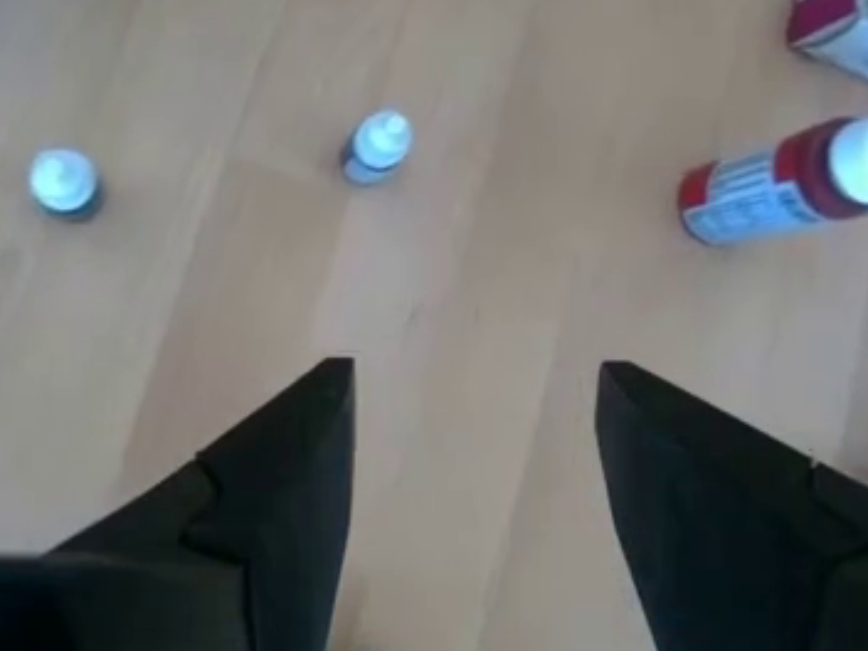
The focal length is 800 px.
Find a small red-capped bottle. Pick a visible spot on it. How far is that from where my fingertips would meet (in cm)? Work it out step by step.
Where the fingertips would meet: pixel (489, 396), depth ≈ 10.9 cm
Small red-capped bottle: pixel (849, 166), depth ≈ 25.4 cm
Forward = object depth − fingertip depth = 25.4 − 10.9 = 14.5 cm
Right of the fingertips ≈ 12.9 cm
Down from the fingertips ≈ -4.8 cm
Total distance = √(forward² + right² + down²) = √(14.5² + 12.9² + (-4.8)²) = 20.0 cm
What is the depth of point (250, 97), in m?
0.29
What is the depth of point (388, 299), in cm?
29.9
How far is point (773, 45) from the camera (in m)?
0.36
